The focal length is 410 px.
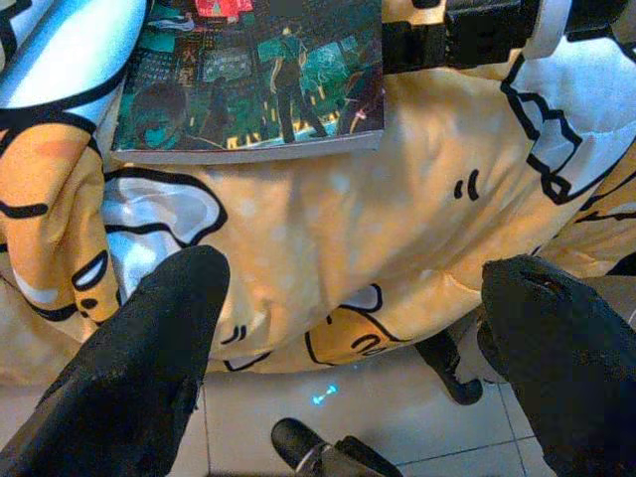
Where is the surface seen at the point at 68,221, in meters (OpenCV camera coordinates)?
(-0.131, -0.010, 0.208)

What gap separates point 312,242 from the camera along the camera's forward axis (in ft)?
0.86

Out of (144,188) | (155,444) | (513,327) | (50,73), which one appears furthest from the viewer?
(144,188)

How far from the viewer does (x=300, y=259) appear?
270 mm

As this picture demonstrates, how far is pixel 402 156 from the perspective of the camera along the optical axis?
0.24m

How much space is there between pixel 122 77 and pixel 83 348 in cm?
19.4

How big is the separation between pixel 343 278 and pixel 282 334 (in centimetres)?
7.0

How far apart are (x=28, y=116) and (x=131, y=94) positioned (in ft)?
0.16

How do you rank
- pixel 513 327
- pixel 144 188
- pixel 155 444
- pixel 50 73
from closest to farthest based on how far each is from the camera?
1. pixel 155 444
2. pixel 513 327
3. pixel 50 73
4. pixel 144 188

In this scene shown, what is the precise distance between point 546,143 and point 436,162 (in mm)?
77

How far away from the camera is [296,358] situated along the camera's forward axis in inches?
19.07

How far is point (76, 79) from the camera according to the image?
0.20m

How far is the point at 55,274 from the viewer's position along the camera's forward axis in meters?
0.22

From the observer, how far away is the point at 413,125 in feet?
0.78

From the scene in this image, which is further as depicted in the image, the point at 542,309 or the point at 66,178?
the point at 66,178

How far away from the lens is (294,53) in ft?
0.69

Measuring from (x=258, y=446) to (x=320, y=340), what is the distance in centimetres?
34.2

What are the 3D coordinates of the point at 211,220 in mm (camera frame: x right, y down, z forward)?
(-65, -11, 238)

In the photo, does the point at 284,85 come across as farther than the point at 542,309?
Yes

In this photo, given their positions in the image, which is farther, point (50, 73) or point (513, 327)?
point (50, 73)

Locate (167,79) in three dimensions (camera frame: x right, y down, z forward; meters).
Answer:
(-0.084, -0.087, 0.218)

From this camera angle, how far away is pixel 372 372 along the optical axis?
0.75 metres
